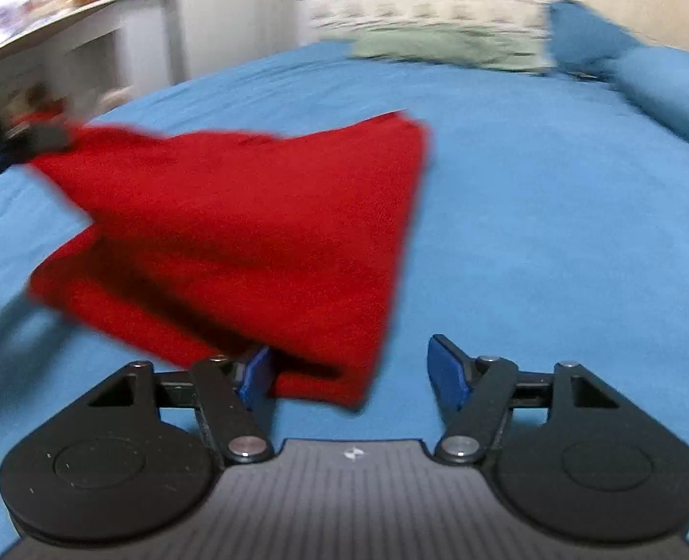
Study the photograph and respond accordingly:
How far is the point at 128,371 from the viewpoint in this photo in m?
0.078

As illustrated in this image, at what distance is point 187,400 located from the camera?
0.276ft

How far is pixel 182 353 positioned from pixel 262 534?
111 mm

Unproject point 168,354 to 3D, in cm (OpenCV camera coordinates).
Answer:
(-7.4, 3.2, 13.7)

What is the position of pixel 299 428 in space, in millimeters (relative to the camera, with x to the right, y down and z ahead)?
(-16, 54, 122)

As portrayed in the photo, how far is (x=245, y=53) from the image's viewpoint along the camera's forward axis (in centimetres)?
139.5

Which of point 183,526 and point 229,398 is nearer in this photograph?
point 183,526

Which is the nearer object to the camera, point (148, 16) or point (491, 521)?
point (491, 521)

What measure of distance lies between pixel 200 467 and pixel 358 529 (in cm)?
2.8

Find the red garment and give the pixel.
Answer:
[250, 228]

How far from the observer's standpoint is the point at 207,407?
7.2 cm

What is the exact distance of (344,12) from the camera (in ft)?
3.715

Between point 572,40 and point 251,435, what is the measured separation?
1394mm

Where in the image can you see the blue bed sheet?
(565,247)

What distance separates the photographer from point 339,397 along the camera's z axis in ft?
0.410

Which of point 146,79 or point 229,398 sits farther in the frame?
point 146,79

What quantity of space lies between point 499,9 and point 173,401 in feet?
4.958

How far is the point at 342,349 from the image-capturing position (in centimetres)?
12.3

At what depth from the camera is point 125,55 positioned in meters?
0.750
